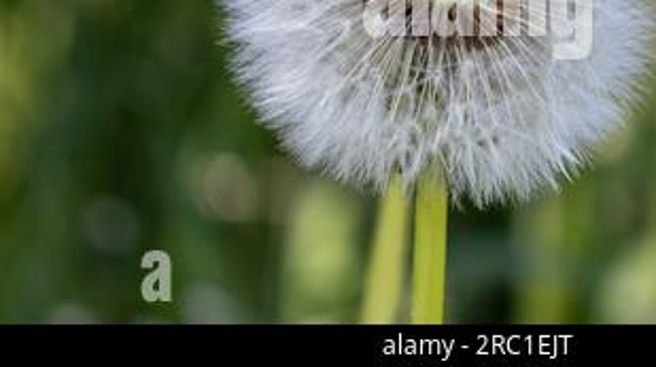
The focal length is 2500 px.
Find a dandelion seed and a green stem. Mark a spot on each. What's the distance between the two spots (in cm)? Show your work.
Dandelion seed: at (406, 75), depth ≈ 26.2 cm
Green stem: at (429, 249), depth ≈ 25.0 cm
Offset in the image plane ≈ 1.7 cm
Depth offset = 26.2 - 25.0 = 1.2 cm
Distance = √(offset in the image plane² + depth offset²) = √(1.7² + 1.2²) = 2.1 cm
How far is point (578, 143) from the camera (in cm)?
25.3
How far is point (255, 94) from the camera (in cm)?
25.6
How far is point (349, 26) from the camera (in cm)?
26.9
